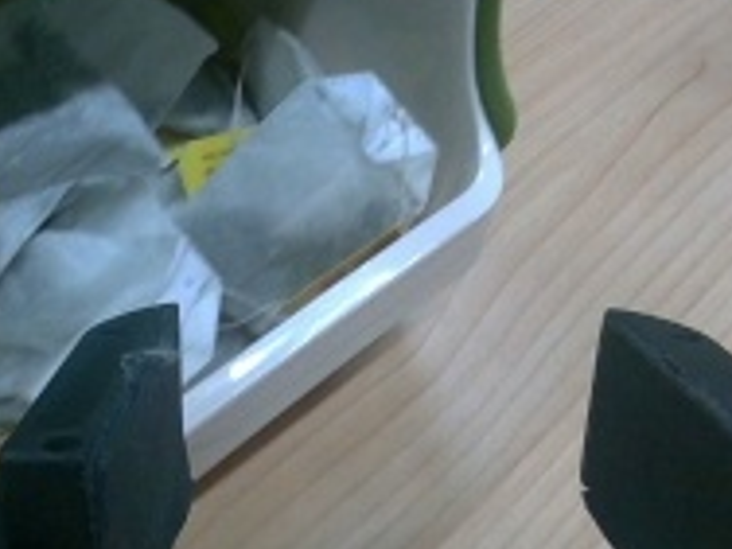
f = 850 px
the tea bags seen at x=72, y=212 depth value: 16.0 centimeters
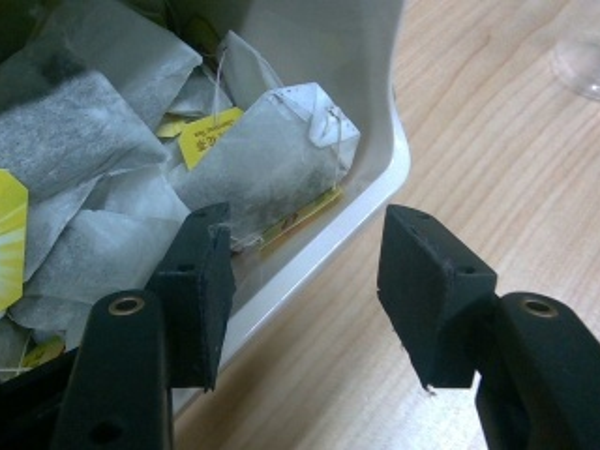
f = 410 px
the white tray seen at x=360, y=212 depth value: 10.6 centimeters
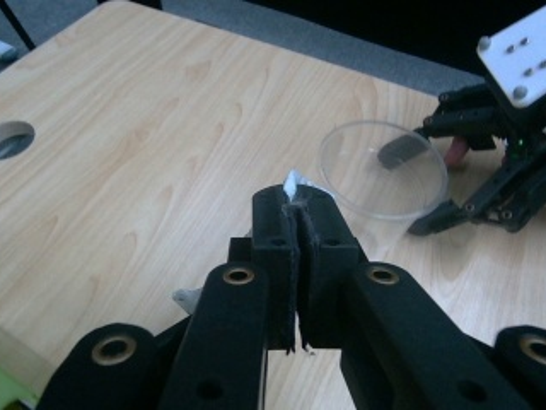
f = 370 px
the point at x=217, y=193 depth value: 30.4 centimeters
